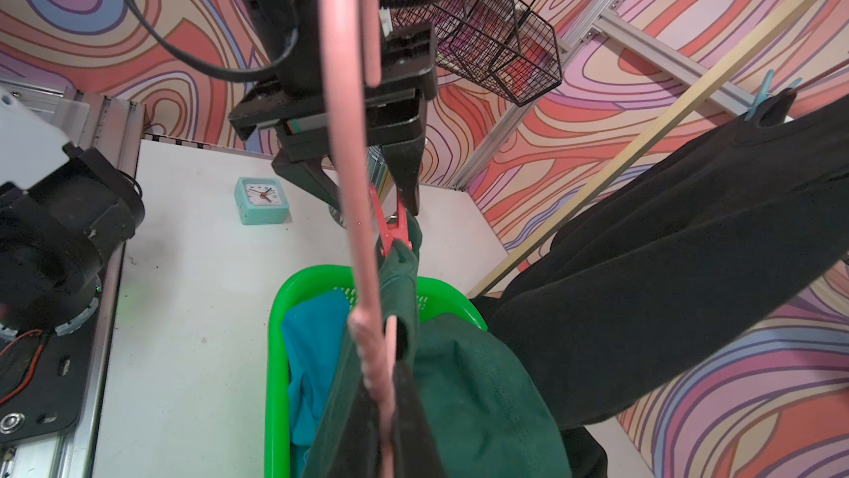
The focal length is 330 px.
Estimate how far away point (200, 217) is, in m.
0.43
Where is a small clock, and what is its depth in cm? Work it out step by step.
Position in the image: (262, 200)
Opposite edges: (261, 177), (261, 224)
Span in pixels = 224 - 177 = 47 px
Real span: about 6.8 cm
Distance = focal length * real span / span in pixels = 330 * 6.8 / 47 = 47.7 cm
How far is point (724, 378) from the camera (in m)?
0.51
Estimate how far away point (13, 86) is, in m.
0.41
